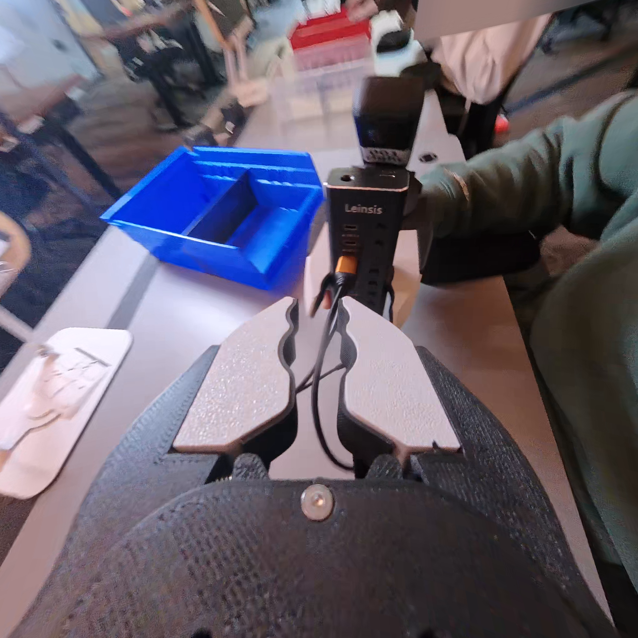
**Question:** What is the depth value of pixel (426,68)? (Unit: meters)
**Answer:** 0.758 metres

**Question:** Now determine: pixel (248,344) or pixel (43,376), which is farther from the camera?
**Answer:** pixel (43,376)

**Question:** camera to pixel (344,459) distance pls
(Unit: meters)
**Answer:** 0.279 metres

**Question:** 1 metre — is pixel (161,28) closer than that to the camera? (yes/no)
**Answer:** no

**Question:** farther from camera: pixel (181,404) or pixel (631,514)?
**Answer:** pixel (631,514)

